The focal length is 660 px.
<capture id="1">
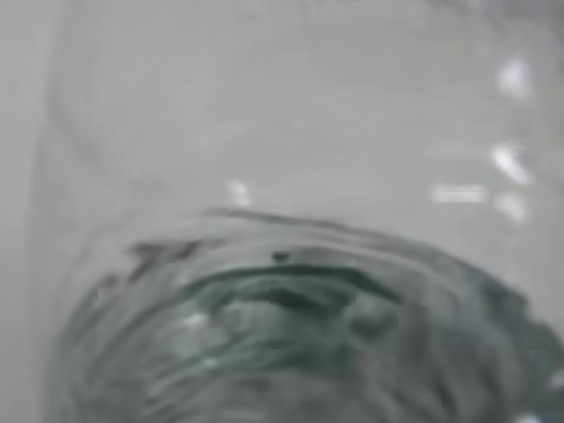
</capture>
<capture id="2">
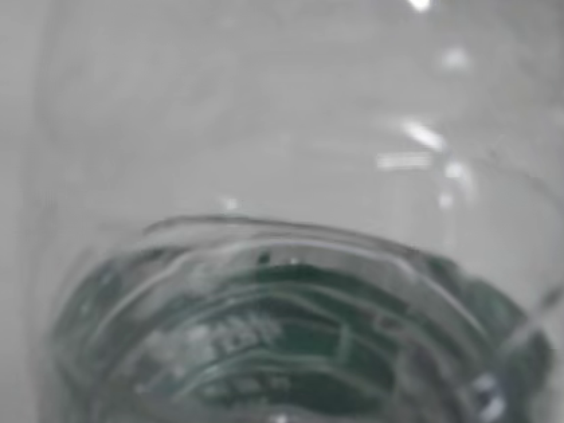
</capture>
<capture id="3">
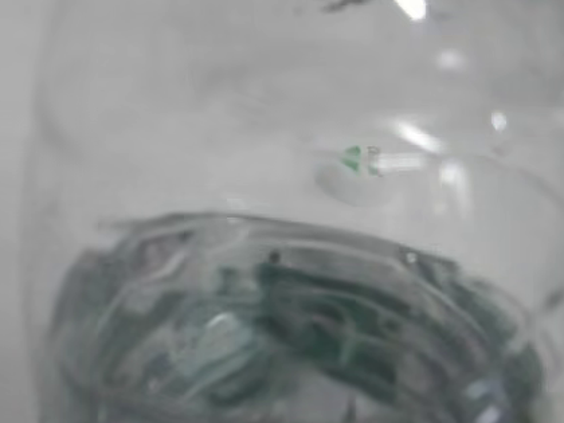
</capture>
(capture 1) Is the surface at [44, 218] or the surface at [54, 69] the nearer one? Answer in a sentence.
It's the surface at [44, 218].
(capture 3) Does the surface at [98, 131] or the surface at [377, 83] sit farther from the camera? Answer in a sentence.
That's the surface at [377, 83].
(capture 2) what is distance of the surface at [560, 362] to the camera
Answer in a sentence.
The depth is 21.8 centimeters.
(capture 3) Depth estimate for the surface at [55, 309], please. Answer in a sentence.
I'd say 22.7 centimeters.
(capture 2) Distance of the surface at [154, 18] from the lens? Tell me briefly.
47.8 centimeters from the camera.
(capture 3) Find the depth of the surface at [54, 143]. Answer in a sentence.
Its depth is about 32.6 centimeters.
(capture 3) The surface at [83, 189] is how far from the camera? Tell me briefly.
Close to 29.4 centimeters.
